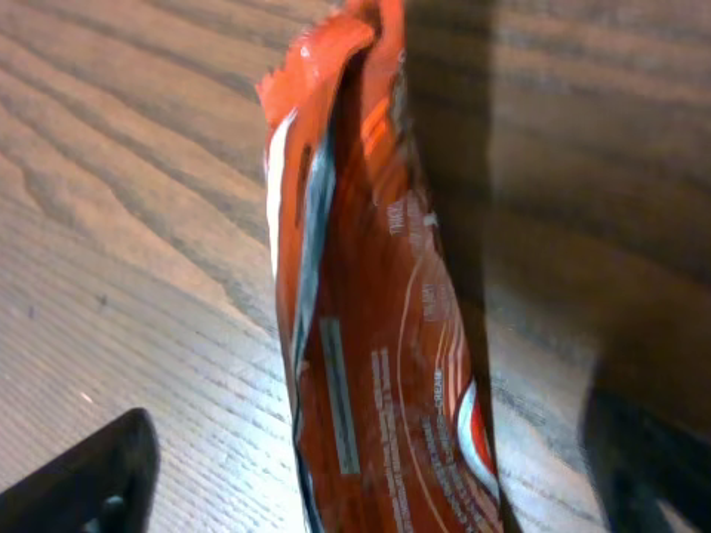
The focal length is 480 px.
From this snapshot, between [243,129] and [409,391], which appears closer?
[409,391]

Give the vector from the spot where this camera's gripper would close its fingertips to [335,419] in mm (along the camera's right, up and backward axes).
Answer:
(-4, 5, 3)

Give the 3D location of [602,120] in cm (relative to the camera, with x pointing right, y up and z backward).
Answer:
(4.7, 2.8, -9.1)

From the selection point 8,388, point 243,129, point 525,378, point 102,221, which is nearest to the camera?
point 525,378

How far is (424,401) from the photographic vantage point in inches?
3.83

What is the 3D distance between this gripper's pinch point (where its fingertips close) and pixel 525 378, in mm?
38

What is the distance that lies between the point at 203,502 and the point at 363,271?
0.334ft

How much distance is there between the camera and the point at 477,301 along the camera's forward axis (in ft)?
0.34

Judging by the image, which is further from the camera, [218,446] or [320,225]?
[218,446]

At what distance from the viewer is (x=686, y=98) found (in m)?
0.09

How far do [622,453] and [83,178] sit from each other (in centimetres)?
16.1

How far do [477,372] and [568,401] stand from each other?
0.062 ft

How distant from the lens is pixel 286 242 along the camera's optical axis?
8.2cm

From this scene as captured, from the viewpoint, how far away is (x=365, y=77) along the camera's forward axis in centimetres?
8.0

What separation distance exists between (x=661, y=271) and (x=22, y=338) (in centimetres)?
19.9

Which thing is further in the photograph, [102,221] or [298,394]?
[102,221]

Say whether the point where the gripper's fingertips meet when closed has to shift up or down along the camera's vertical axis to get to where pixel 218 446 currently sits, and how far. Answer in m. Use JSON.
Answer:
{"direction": "down", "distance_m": 0.018}

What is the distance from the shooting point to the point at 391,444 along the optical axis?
98mm

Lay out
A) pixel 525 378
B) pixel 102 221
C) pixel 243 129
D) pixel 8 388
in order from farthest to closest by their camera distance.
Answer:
pixel 8 388 > pixel 102 221 > pixel 243 129 > pixel 525 378

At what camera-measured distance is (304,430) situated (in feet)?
0.29

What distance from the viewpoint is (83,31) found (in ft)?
0.48

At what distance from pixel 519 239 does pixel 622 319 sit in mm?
25

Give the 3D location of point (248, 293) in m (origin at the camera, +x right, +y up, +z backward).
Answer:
(-0.029, -0.007, -0.130)

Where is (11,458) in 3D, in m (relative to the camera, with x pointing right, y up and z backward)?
(-0.133, -0.074, -0.184)

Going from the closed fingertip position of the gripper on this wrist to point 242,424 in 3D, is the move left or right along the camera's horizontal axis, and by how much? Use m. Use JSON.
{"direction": "left", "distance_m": 0.032}

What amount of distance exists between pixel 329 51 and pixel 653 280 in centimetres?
7.3

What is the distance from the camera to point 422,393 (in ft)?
0.32
